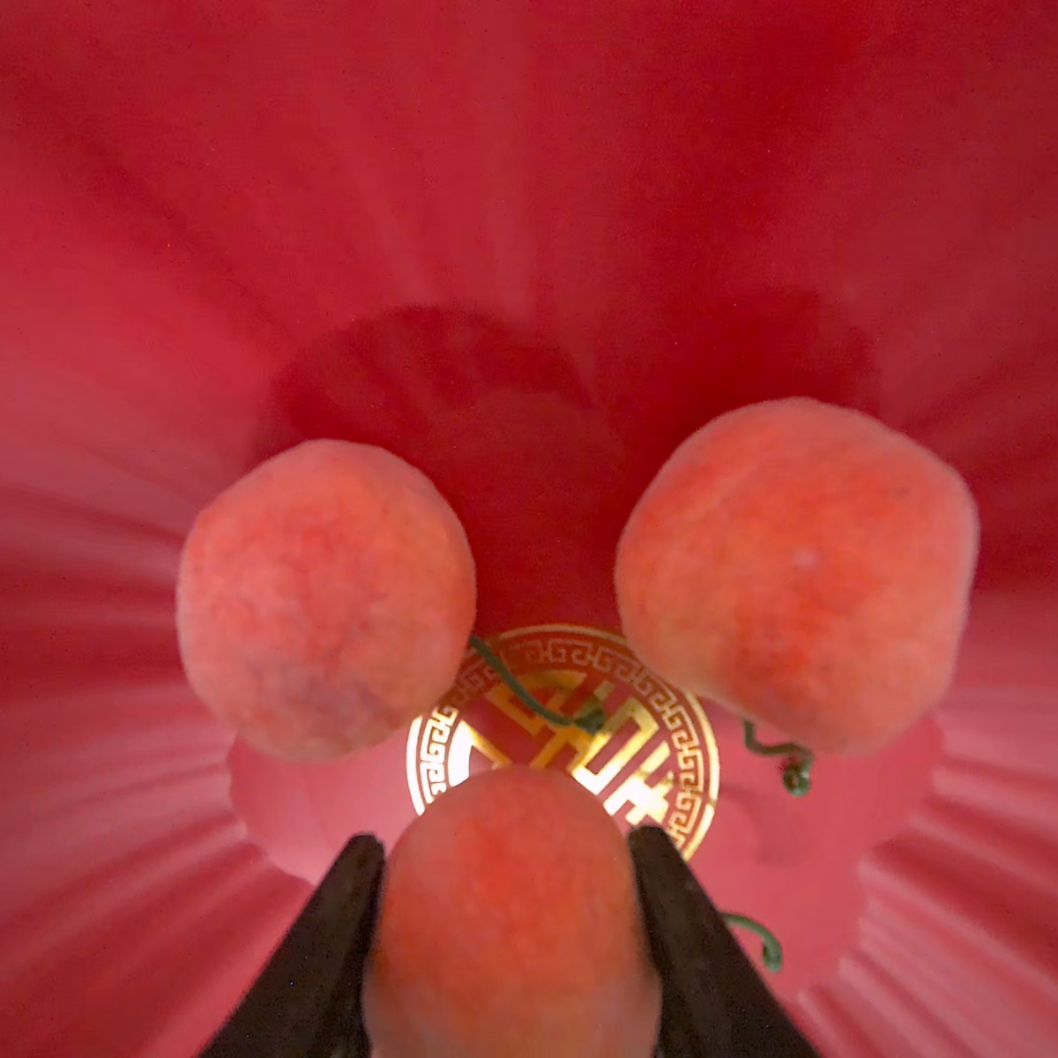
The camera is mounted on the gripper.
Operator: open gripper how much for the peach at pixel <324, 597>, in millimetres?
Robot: Probably around 40 mm.
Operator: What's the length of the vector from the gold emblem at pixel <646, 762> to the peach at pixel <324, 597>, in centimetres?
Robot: I'd say 7.3 cm.
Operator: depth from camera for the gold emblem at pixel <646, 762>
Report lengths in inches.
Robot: 4.5 in from the camera.
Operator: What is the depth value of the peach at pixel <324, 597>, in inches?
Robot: It's about 2.8 in away.
